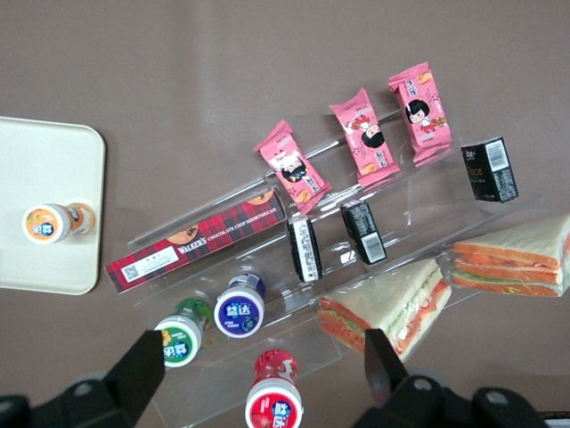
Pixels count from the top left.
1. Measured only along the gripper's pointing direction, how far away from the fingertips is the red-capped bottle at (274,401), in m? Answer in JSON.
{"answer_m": 0.161}
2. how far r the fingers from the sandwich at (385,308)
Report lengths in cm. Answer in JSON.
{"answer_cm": 19.5}
